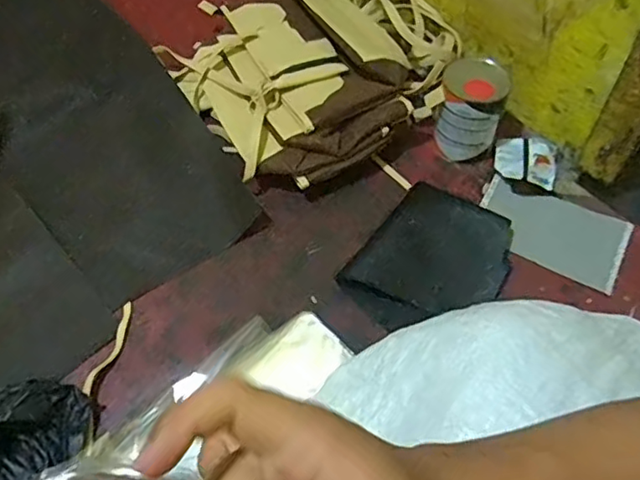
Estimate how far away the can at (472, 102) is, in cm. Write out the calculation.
Edge pixels: (479, 56), (463, 161)
Actual size ≈ 16.2 cm
Apparent size = √((479 - 463)² + (161 - 56)²) = 106 px
Focal length ≈ 590 px
Distance from the camera = focal length × actual size / apparent size = 590 × 16.2 / 106 = 90.2 cm
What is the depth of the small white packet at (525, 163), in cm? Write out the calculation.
Edge pixels: (493, 163), (556, 163)
Actual size ≈ 9.7 cm
Apparent size = 556 - 493 = 63 px
Distance from the camera = focal length × actual size / apparent size = 590 × 9.7 / 63 = 90.8 cm
